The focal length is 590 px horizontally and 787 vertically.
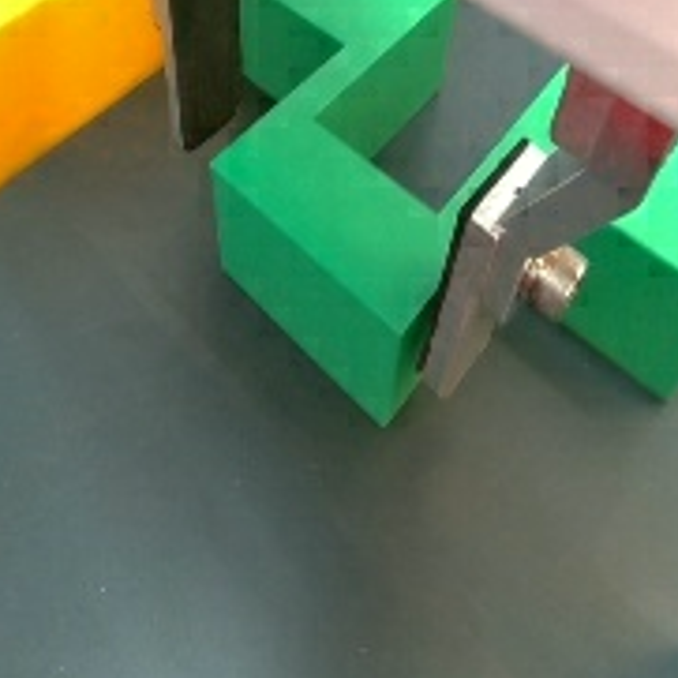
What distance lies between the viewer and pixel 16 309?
0.160 meters

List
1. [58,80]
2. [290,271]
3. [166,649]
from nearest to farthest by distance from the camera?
1. [166,649]
2. [290,271]
3. [58,80]

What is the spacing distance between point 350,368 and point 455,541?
1.53 inches

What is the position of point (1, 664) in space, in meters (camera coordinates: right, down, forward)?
(-0.071, 0.052, 0.117)

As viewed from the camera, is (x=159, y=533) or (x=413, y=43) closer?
(x=159, y=533)

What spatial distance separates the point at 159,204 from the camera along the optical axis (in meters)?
0.183

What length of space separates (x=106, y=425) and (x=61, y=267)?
46 mm

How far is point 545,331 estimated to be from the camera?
0.169m

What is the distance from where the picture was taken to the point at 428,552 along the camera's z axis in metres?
0.137

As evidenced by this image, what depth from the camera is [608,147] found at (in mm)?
97

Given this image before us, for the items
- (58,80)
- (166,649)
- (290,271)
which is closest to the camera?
(166,649)

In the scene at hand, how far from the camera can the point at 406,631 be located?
12.8 centimetres

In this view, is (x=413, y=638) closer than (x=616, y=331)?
Yes

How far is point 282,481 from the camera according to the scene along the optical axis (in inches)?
5.58

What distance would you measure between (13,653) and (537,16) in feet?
0.426

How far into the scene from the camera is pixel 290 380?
0.155 m

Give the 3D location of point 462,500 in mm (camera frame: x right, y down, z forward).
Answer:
(29, 29, 143)

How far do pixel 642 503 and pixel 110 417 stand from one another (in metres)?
0.131

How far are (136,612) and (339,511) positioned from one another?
0.160 ft

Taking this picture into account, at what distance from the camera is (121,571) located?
0.420ft

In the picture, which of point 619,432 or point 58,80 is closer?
point 619,432

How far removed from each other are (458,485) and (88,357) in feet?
0.328

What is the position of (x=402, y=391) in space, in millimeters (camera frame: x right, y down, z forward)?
(16, 10, 149)
